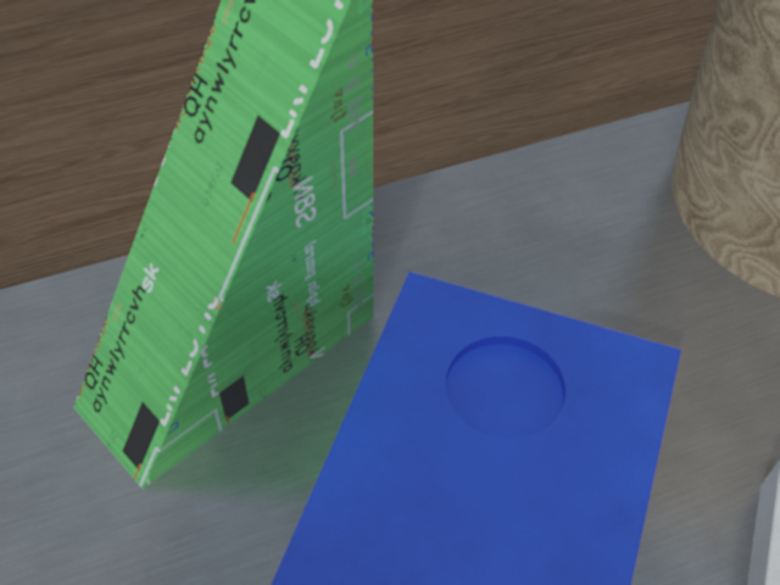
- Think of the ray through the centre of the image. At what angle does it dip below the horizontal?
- Roughly 53 deg.
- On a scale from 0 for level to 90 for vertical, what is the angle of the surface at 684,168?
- Roughly 87 deg.
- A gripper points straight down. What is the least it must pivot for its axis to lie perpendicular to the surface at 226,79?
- Roughly 57 deg.
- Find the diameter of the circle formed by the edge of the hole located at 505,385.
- Roughly 4.3 centimeters.
